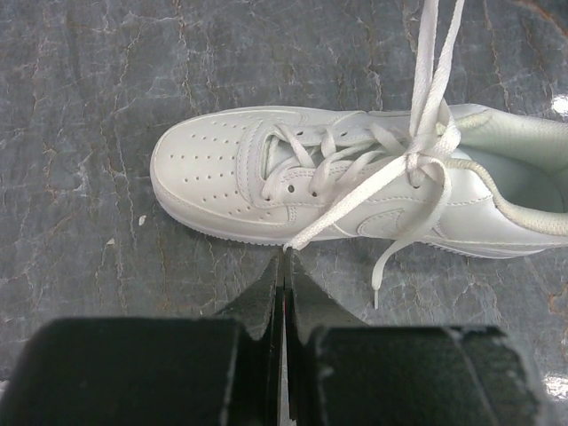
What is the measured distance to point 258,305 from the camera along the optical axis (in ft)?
0.290

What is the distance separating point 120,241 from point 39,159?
92 mm

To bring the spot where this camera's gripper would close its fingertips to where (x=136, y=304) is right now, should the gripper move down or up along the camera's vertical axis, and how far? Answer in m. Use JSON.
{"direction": "down", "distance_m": 0.046}

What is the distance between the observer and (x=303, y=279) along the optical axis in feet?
0.365

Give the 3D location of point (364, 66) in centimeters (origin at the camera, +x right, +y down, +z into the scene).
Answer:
(6.2, -12.2, 28.6)

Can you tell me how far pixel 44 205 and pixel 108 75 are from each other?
0.113 meters

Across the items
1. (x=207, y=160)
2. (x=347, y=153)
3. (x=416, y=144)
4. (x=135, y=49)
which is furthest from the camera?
(x=135, y=49)

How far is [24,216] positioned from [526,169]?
35.5 cm

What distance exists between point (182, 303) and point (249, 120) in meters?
0.138

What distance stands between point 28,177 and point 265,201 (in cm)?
19.7

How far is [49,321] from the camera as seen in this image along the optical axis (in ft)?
0.811

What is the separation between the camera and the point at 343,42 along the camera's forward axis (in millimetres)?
289

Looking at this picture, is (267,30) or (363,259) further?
(267,30)

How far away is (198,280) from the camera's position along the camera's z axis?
9.96 inches

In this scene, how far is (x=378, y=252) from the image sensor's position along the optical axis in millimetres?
261

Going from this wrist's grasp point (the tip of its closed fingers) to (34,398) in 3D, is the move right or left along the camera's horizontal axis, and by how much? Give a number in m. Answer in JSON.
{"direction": "left", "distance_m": 0.020}

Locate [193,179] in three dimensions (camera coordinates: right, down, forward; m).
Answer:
(-0.057, -0.021, 0.208)

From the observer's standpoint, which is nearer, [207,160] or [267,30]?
[207,160]

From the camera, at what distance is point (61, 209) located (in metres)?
0.258

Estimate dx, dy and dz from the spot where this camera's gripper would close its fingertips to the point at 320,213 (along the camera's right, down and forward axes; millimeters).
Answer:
(19, -19, 46)

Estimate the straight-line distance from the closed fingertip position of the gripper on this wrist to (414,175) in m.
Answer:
0.071

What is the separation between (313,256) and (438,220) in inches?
4.30

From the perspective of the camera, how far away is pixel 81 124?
10.61 inches

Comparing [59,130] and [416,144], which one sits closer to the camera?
[416,144]

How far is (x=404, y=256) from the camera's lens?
10.28 inches

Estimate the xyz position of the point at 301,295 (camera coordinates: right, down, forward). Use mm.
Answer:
(3, 22, 95)

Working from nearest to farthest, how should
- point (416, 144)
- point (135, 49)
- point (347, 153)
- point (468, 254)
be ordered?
point (416, 144)
point (347, 153)
point (468, 254)
point (135, 49)
